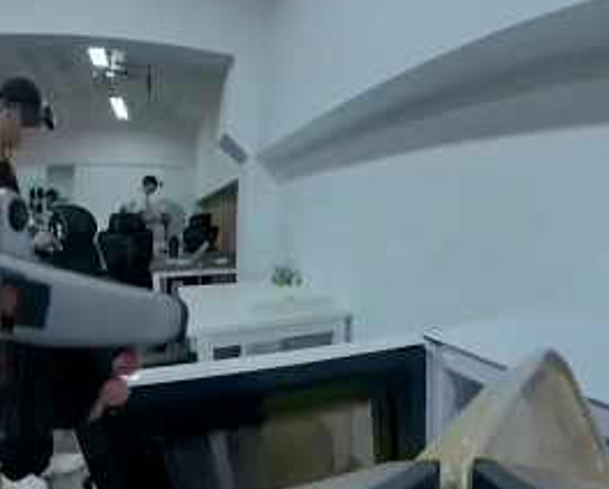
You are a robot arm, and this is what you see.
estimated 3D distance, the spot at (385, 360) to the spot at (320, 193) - 142.9 centimeters
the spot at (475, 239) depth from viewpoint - 77.8 centimeters
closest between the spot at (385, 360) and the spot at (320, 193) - The spot at (385, 360)
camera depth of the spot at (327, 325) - 134.7 centimeters
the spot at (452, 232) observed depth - 86.0 centimeters
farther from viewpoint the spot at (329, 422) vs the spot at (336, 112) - The spot at (336, 112)
